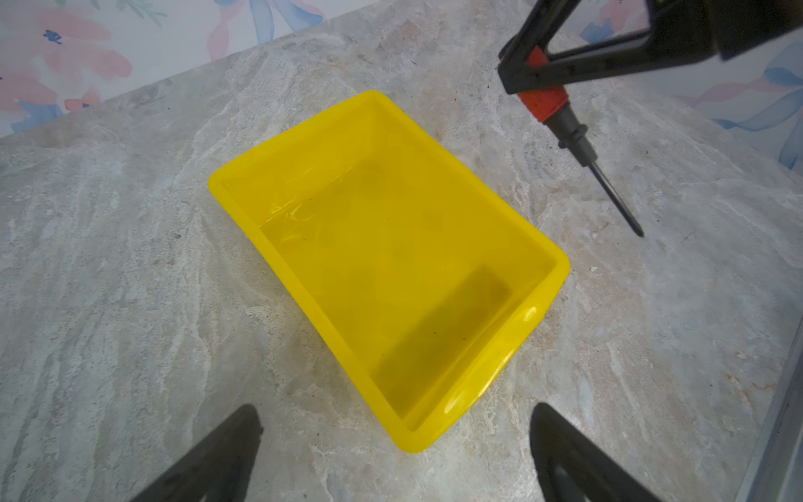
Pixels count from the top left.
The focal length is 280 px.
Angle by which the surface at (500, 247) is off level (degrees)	89°
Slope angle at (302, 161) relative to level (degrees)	89°
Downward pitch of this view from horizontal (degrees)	62°
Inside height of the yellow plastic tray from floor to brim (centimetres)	7 centimeters
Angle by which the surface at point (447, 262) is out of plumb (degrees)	88°
